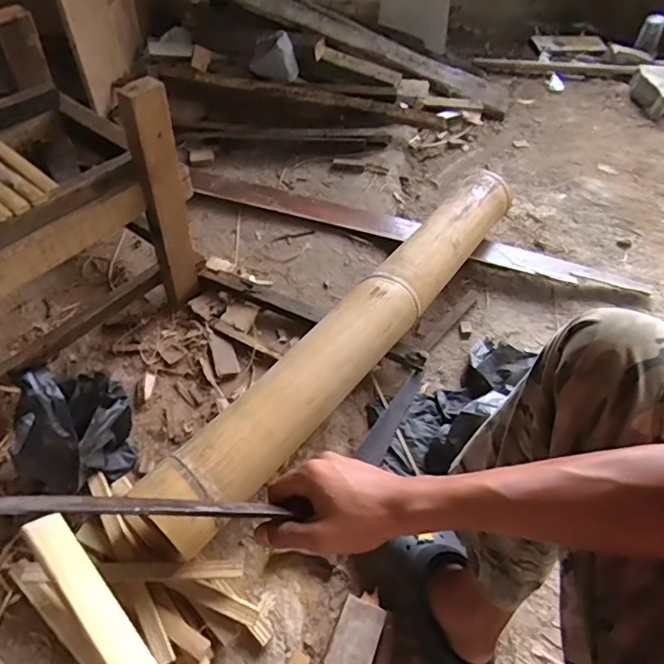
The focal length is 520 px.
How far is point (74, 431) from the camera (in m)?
0.645
